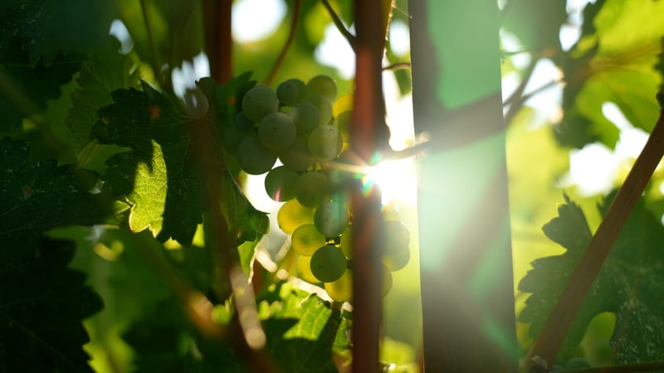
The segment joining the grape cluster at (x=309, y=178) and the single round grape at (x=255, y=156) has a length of 2.2 cm.
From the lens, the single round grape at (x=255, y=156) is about 39.7 cm away.
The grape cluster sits 39.6 cm from the camera.
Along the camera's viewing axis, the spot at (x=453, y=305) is 33.4 cm out.
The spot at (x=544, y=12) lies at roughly 49.2 cm from the camera.
